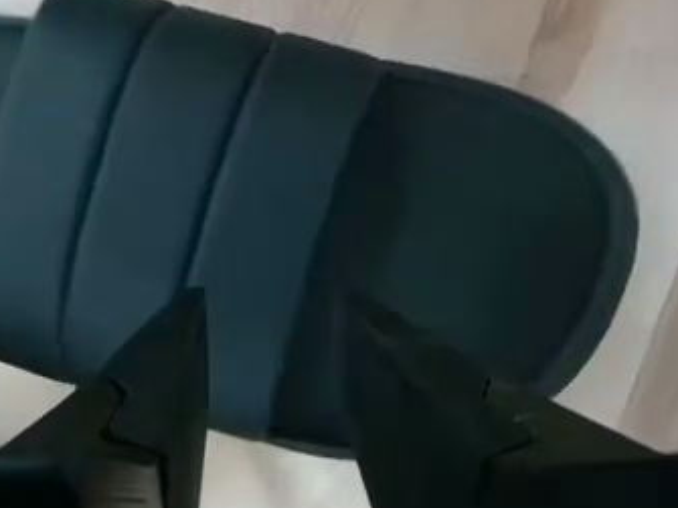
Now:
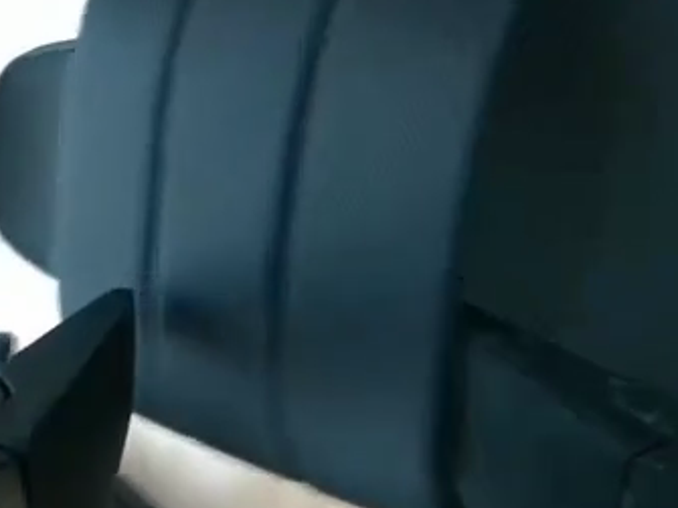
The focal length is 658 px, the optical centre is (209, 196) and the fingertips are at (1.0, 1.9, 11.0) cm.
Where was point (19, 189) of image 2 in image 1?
out of view
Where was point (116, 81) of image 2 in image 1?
[64, 95]
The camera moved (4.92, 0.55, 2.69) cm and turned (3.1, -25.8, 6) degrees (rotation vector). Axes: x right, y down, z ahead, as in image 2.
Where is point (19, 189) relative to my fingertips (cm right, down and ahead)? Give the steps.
Same point in image 1: out of view, so can't triangulate
Depth ≈ 22.8 cm
Right of the camera = (x - centre x) × depth / focal length = (19 - 209) × 22.8 / 658 = -6.6 cm
Down from the camera = (y - centre y) × depth / focal length = (189 - 196) × 22.8 / 658 = -0.2 cm
From the fingertips = (right, down, depth) - fingertips = (-6.6, -0.2, 22.8) - (1.0, 1.9, 11.0) = (-7.6, -2.1, 11.8) cm
Between the fingers? no
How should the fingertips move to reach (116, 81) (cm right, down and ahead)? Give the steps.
Same point in image 1: (64, 95)
Lens distortion: small
Corrected for the turn = (64, 95) rotated by (-3.1, 25.8, -6) degrees = (357, 132)
Parallax in x = 357 - 116 = 241 px
Pixels from centre = 357 - 209 = 148 px
Depth = (focal length × move right - pixels from centre × move ahead) / parallax = (658 × 4.92 - 148 × 2.69) / 241 = (3237.36 - 398.12) / 241 = 2839.24 / 241 = 11.8 cm
Right of the camera = (x - centre x) × depth / focal length = (116 - 209) × 11.8 / 658 = -1.7 cm
Down from the camera = (y - centre y) × depth / focal length = (81 - 196) × 11.8 / 658 = -2.1 cm
From the fingertips = (right, down, depth) - fingertips = (-1.7, -2.1, 11.8) - (1.0, 1.9, 11.0) = (-2.7, -4.0, 0.8) cm
Between the fingers? no
